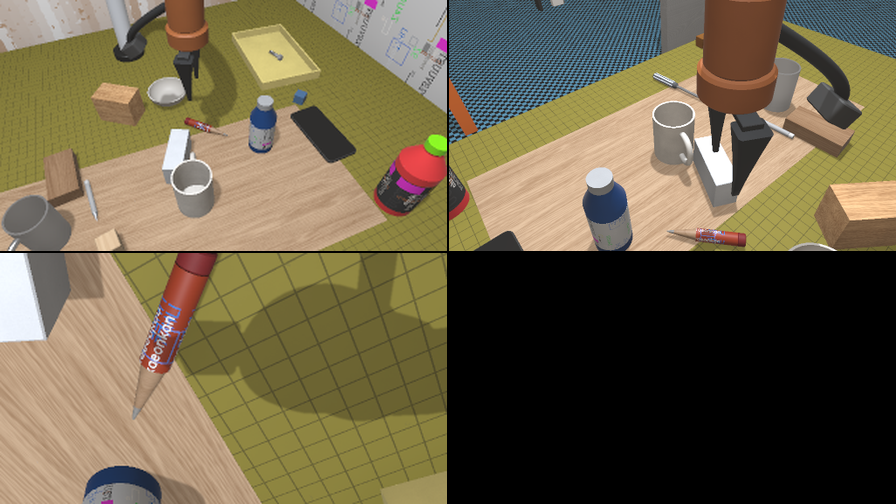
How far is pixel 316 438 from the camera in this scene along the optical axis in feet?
0.927

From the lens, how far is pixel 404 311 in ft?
0.777

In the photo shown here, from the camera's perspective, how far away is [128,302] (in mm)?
214

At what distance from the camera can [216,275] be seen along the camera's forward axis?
0.212 m

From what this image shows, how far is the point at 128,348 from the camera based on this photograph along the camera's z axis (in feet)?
0.751

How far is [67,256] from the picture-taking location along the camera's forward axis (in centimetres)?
19.6
